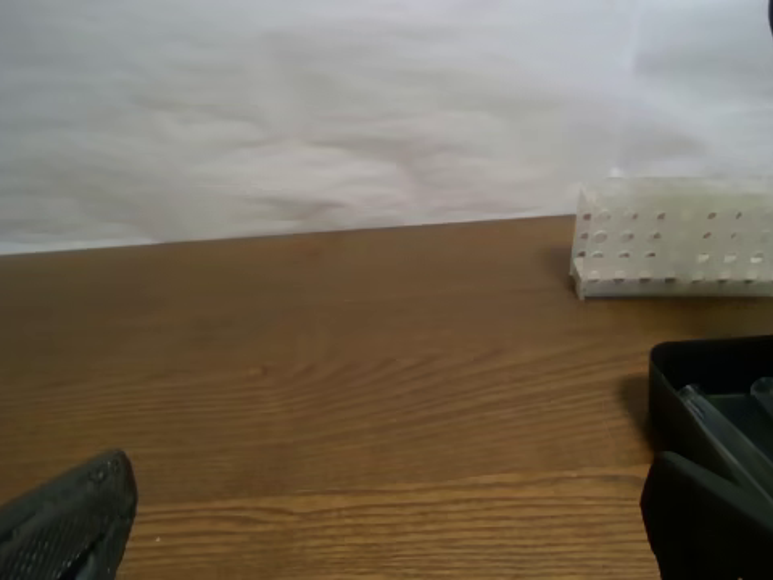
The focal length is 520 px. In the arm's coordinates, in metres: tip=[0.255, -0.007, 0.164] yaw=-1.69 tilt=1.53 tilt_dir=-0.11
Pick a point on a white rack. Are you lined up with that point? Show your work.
White rack: at (694, 239)
Where the gripper would land if lowered vertically: below the picture
Error right in the picture ≈ 0.237 m
Error up in the picture ≈ 0.362 m
Picture right, in the arm's axes = (cos(yaw), sin(yaw)) = (cos(-1.69), sin(-1.69)) = (-0.119, -0.993)
Picture up, in the arm's axes = (-sin(yaw), cos(yaw)) = (0.993, -0.119)
Move = error right · picture right + error up · picture up = 0.237 · (-0.119, -0.993) + 0.362 · (0.993, -0.119) = (0.331, -0.278) m
Target = tip + move = (0.255, -0.007) + (0.331, -0.278) = (0.586, -0.285) m
Length of the move = √(0.331² + (-0.278)²) = 0.432 m
Lined up (within 0.02 m)? 0.432 ≥ 0.02, so no
